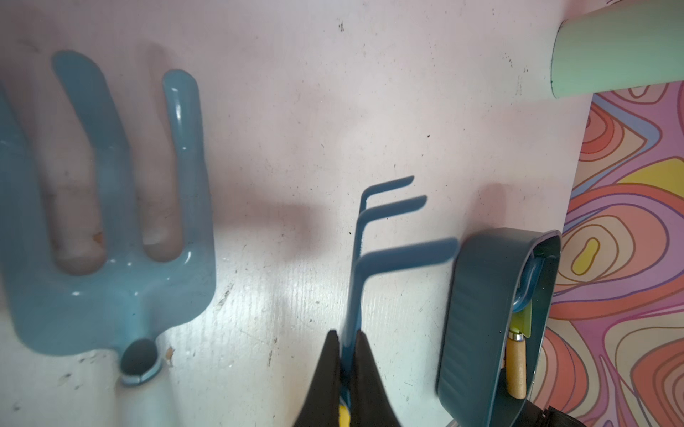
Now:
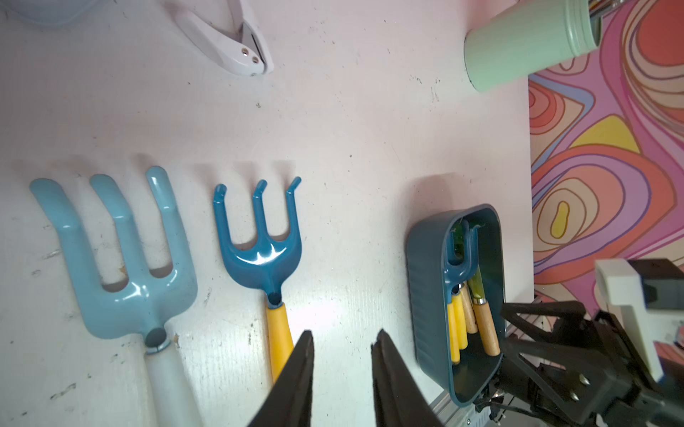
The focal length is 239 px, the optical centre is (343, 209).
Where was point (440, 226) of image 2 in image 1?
[515, 250]
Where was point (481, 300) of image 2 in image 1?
[518, 336]
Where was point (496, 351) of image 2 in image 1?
[522, 395]
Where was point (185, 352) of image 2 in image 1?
[179, 374]
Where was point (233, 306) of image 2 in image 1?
[256, 313]
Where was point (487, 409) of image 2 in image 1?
out of view
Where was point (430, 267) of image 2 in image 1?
[490, 295]
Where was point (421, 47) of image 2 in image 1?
[522, 21]
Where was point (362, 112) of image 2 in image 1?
[451, 82]
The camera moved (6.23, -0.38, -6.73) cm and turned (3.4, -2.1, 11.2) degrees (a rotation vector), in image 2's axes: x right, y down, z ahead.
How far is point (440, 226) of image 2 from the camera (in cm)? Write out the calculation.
Same point in image 1: (515, 250)
Lens distortion: small
Corrected for the turn = (515, 250) rotated by (-3.4, 2.1, -11.2) degrees = (536, 230)
Shift in x = 536 - 440 = 96 px
Pixels from centre = 536 - 343 = 193 px
Depth = (focal length * move right - pixels from centre * move ahead) / shift = (239 * 6.23 - 193 * (-6.73)) / 96 = (1488.97 - (-1298.89)) / 96 = 2787.86 / 96 = 29.0 cm
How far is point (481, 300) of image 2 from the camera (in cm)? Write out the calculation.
Same point in image 1: (518, 336)
Lens distortion: small, but non-square pixels can throw off triangulation
Estimated depth: about 36.9 cm
